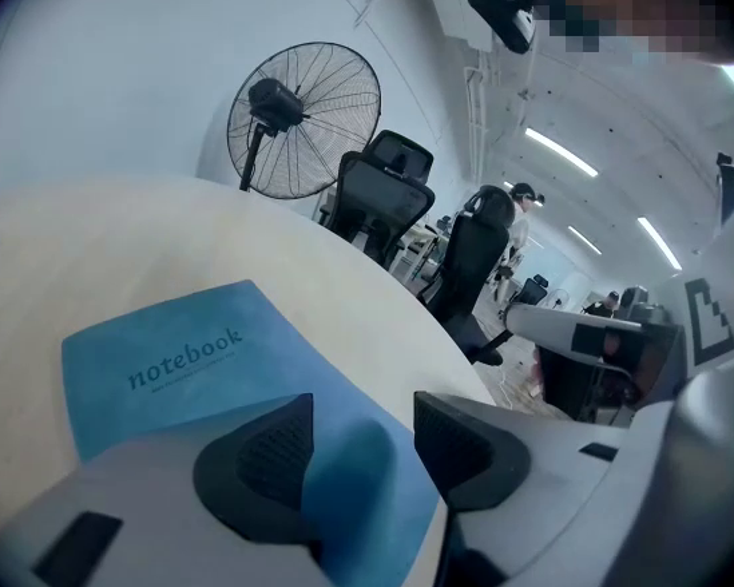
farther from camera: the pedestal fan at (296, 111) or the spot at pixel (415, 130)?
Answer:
the spot at pixel (415, 130)
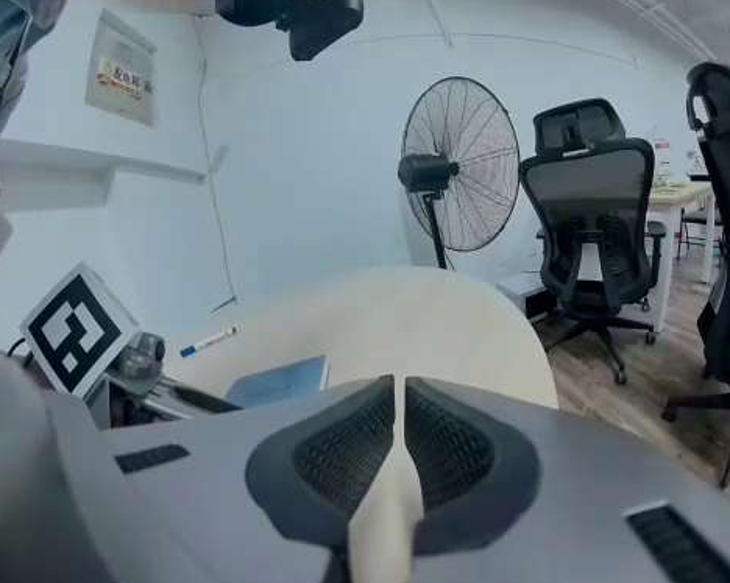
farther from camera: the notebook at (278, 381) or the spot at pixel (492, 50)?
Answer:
the spot at pixel (492, 50)
